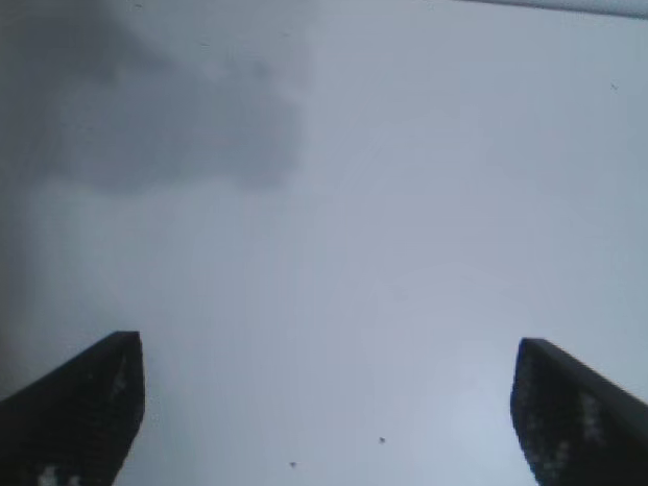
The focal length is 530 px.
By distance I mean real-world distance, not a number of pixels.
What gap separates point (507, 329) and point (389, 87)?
0.469ft

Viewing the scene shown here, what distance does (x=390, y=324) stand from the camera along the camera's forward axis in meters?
0.28

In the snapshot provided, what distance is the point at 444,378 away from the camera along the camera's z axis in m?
0.28

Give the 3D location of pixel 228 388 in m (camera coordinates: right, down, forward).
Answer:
(-0.051, 0.077, 0.285)

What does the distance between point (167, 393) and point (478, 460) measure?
0.17 m

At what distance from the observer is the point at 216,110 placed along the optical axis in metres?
0.28

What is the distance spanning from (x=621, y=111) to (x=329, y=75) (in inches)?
6.14

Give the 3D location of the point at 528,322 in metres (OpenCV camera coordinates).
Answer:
(0.108, 0.042, 0.284)

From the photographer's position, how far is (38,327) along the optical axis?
28.4 cm

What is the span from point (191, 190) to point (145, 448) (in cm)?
13.8

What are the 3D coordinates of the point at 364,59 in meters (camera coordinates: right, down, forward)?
(0.022, -0.098, 0.284)

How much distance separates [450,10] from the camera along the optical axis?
0.28 m

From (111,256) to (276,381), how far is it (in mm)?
109

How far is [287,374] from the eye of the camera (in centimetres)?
28.5

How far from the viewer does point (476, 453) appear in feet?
0.94

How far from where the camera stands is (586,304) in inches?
11.18

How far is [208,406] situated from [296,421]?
4.7 centimetres

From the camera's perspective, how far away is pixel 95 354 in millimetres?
104
